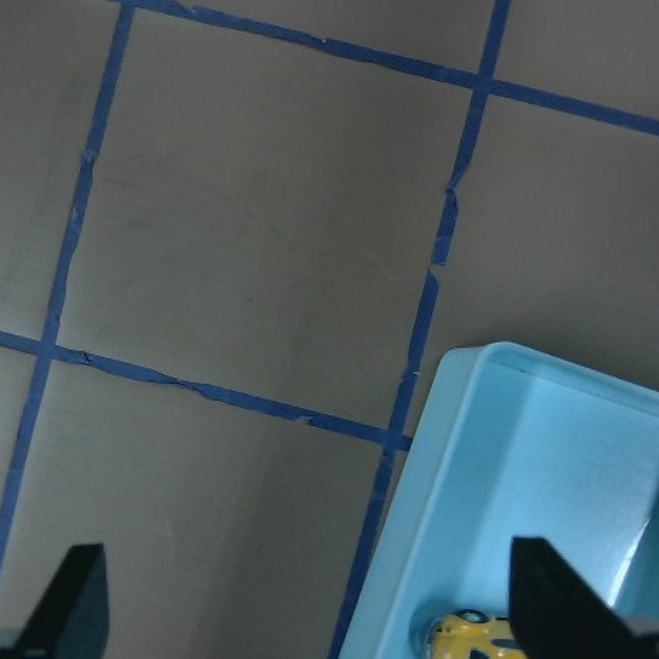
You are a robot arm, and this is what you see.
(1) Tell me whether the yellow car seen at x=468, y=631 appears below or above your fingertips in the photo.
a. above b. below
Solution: b. below
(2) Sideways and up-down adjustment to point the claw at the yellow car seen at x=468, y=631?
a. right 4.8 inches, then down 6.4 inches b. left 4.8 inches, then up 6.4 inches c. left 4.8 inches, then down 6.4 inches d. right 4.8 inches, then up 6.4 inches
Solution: a. right 4.8 inches, then down 6.4 inches
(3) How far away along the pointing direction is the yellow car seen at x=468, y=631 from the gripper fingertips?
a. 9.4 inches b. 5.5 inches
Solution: a. 9.4 inches
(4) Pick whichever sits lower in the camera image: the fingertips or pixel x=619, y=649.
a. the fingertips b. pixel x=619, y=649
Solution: b. pixel x=619, y=649
